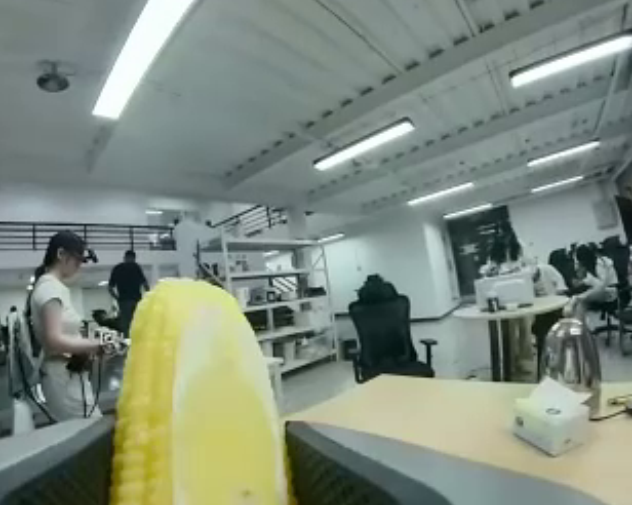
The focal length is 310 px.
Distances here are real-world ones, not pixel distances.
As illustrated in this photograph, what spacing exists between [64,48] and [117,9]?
1.580ft

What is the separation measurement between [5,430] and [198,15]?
11.724ft

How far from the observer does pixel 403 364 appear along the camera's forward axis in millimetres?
2537

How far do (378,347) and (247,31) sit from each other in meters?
2.615

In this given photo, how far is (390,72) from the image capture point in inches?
107.42

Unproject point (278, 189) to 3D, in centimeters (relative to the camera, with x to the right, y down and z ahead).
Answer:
(-58.9, -102.6, 502.5)

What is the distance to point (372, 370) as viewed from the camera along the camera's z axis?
8.110ft

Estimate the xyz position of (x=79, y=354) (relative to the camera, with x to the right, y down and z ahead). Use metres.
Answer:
(-1.050, 0.478, 1.075)

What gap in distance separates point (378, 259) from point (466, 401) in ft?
16.222

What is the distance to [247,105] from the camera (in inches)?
107.63

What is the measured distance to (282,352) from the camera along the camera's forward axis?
13.039ft

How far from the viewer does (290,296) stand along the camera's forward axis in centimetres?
442.3

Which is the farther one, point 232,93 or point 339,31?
point 232,93

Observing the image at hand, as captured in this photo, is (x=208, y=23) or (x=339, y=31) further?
(x=339, y=31)

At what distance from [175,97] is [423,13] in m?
2.060

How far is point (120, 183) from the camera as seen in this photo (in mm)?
3000

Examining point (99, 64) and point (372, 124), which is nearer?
point (99, 64)

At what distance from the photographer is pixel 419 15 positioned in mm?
2070

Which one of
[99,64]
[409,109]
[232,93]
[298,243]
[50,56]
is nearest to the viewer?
[50,56]

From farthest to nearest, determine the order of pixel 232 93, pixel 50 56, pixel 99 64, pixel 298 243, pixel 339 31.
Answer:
pixel 298 243
pixel 232 93
pixel 339 31
pixel 99 64
pixel 50 56

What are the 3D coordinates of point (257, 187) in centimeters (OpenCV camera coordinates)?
(-86.6, -100.8, 468.8)

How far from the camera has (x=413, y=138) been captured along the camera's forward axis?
426.4 centimetres

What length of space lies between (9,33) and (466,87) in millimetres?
4008
